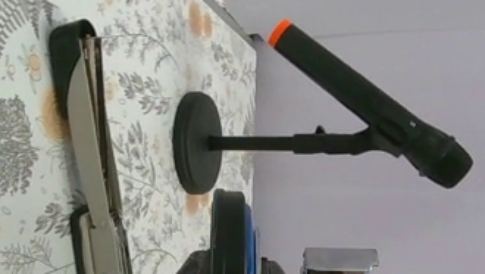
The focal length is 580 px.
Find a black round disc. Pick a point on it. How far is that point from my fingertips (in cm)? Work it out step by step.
Where the fingertips would meet: pixel (237, 269), depth ≈ 14.9 cm
Black round disc: pixel (197, 124), depth ≈ 62.9 cm
Forward = object depth − fingertip depth = 62.9 − 14.9 = 48.0 cm
Right of the fingertips ≈ -4.8 cm
Down from the fingertips ≈ -10.0 cm
Distance = √(forward² + right² + down²) = √(48.0² + (-4.8)² + (-10.0)²) = 49.3 cm
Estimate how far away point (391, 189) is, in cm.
88.3
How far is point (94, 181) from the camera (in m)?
0.420
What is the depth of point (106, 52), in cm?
47.1
